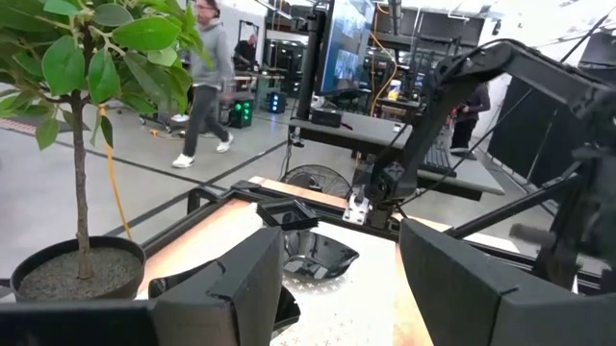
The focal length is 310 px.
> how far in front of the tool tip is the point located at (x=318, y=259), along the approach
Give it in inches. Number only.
9.2
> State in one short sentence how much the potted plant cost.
I can't tell the plant's price from the photo.
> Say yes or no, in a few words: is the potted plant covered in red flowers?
No, it has green leaves.
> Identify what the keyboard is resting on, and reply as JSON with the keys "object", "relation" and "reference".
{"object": "keyboard", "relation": "on", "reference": "grey desk"}
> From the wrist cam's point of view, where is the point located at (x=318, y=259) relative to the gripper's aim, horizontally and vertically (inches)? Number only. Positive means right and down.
(-0.1, 6.9)
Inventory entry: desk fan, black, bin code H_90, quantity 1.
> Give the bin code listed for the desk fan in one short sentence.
The bin code listed for the desk fan is H_90.
